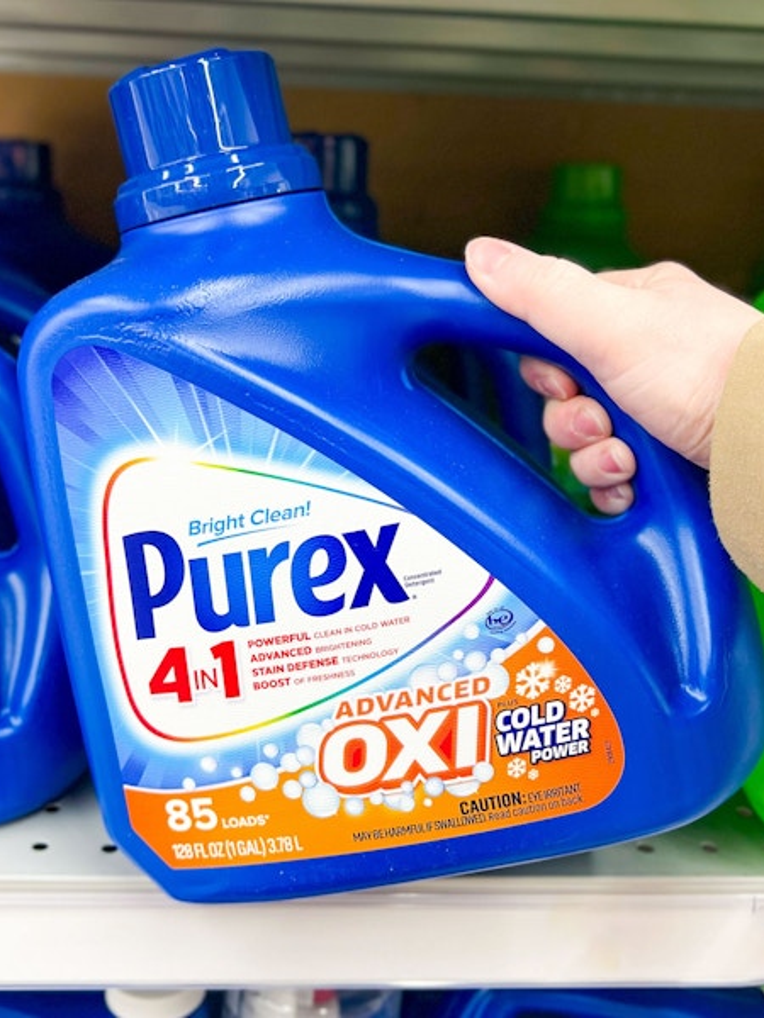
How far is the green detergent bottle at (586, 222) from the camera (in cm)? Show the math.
Edges: (530, 242), (630, 242)
True size ≈ 7.3 cm
Size in the image = 630 - 530 = 100 px
Focal length ≈ 1050 px
Depth = focal length × true size / size in the image = 1050 × 7.3 / 100 = 76.7 cm
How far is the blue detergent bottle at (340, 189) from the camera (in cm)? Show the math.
Edges: (318, 131), (376, 239)
True size ≈ 7.7 cm
Size in the image = √((376 - 318)² + (239 - 131)²) = 123 px
Depth = focal length × true size / size in the image = 1050 × 7.7 / 123 = 65.7 cm
